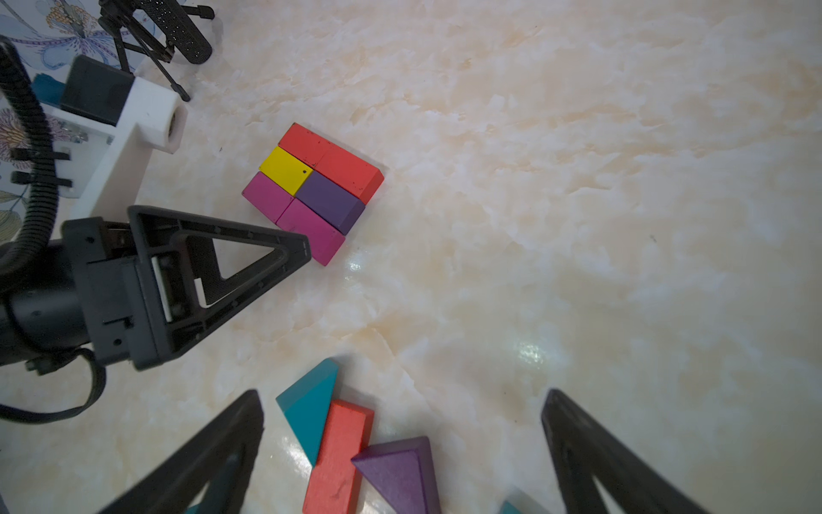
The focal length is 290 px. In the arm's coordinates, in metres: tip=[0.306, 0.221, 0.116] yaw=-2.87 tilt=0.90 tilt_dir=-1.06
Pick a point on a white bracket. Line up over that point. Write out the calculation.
White bracket: at (133, 133)
Where the gripper would land: (448, 395)
Gap right in the picture ~ -0.142 m
Gap up in the picture ~ 0.120 m
Picture right, in the arm's axes = (cos(yaw), sin(yaw)) = (cos(-2.87), sin(-2.87)) = (-0.963, -0.268)
Picture up, in the arm's axes = (-sin(yaw), cos(yaw)) = (0.268, -0.963)
Move = gap right * picture right + gap up * picture up = -0.142 * (-0.963, -0.268) + 0.120 * (0.268, -0.963) = (0.169, -0.078) m
Target = tip + move = (0.306, 0.221) + (0.169, -0.078) = (0.475, 0.143) m
Distance to move = sqrt(0.169**2 + (-0.078)**2) = 0.186 m
Already lined up (within 0.02 m)? 0.186 >= 0.02, so no
